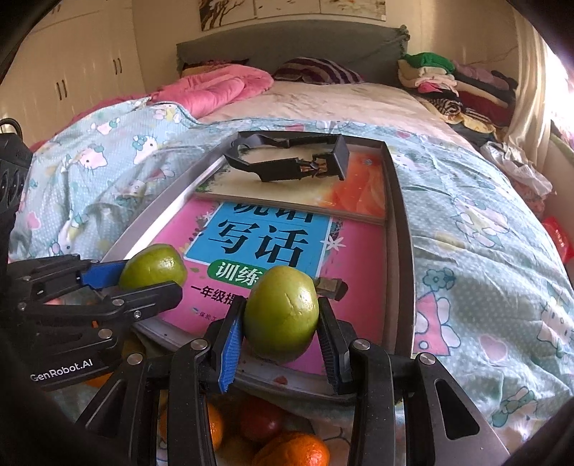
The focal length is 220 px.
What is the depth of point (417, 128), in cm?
43.9
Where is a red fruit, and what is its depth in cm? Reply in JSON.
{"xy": [262, 419], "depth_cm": 8.9}
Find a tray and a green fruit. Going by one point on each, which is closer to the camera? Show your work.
Tray: pixel (162, 222), depth: about 20.9 cm
Green fruit: pixel (282, 309), depth: about 9.5 cm
Compare the depths: 9.5 < 20.9
Closer: green fruit
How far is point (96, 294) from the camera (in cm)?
11.8
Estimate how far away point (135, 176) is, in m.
0.309
